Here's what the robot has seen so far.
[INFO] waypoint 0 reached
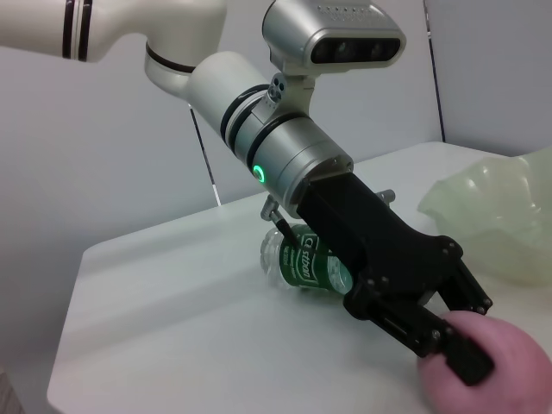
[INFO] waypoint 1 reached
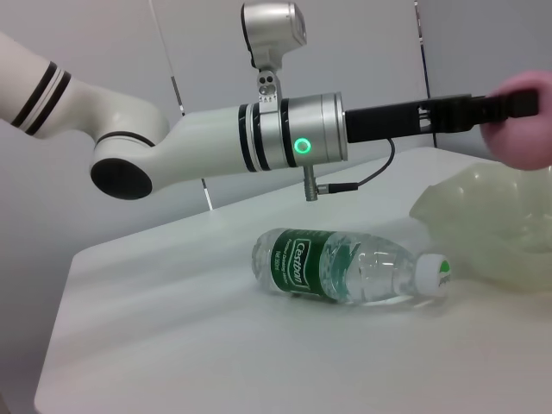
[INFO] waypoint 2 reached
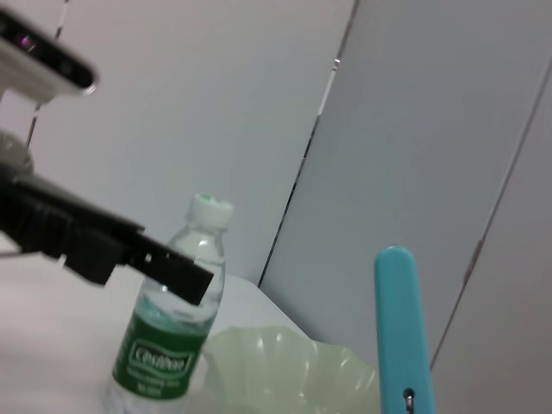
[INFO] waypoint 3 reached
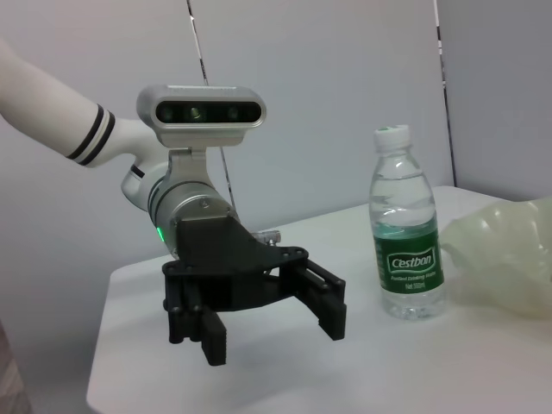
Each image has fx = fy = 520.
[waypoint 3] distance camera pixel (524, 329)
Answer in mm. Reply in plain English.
The distance between the camera and pixel (524, 329) comes out to 442 millimeters.

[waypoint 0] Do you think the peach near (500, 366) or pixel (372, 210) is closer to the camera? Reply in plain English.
Between pixel (372, 210) and the peach near (500, 366), the nearer to the camera turns out to be the peach near (500, 366).

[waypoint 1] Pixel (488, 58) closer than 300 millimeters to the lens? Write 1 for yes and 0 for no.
0

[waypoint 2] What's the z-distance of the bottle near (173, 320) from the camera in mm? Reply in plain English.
The distance between the lens and the bottle near (173, 320) is 369 millimeters.

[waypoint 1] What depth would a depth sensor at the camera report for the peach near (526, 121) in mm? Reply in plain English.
From where the picture was taken, the peach near (526, 121) is about 367 millimeters away.

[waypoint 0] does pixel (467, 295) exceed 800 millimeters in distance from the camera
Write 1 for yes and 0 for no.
0

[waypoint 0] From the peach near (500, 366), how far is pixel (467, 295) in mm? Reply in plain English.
The real-world distance between the peach near (500, 366) and pixel (467, 295) is approximately 64 millimeters.

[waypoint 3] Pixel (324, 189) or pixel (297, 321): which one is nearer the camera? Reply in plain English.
Of pixel (324, 189) and pixel (297, 321), nearest the camera position is pixel (297, 321).

